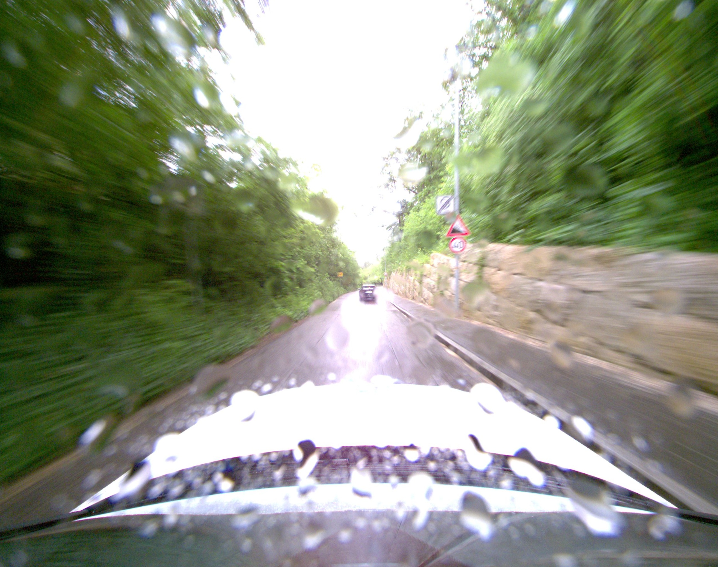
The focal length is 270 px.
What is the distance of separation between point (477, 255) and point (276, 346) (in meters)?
6.75

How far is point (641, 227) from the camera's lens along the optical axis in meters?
4.49

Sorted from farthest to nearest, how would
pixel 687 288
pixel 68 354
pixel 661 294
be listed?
pixel 661 294 → pixel 687 288 → pixel 68 354

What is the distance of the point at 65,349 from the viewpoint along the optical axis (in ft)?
9.41

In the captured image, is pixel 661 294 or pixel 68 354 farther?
pixel 661 294

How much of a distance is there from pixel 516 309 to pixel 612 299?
2542 millimetres

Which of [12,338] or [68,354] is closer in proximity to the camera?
[12,338]

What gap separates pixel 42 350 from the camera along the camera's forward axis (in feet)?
8.85

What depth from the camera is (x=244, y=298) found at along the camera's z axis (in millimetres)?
8888

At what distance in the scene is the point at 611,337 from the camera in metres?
3.92

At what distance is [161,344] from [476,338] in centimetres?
601

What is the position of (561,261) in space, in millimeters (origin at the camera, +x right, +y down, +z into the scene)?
(3767, -379, 5138)

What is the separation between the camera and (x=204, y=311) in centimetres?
585

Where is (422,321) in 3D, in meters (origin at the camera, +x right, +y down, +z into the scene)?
(2.09, 1.41, 9.71)

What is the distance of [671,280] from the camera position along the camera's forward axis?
3.21 meters

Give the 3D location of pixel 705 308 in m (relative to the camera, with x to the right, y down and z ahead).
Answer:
(3.72, 0.28, 2.93)

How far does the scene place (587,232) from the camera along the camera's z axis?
203 inches

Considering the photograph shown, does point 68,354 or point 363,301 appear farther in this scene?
point 363,301

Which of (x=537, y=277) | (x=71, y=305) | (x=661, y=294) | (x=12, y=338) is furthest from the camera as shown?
(x=537, y=277)

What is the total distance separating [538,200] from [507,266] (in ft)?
5.55

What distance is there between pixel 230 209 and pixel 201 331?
144 inches

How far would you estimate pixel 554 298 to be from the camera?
509 centimetres

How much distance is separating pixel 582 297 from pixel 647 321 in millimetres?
1131
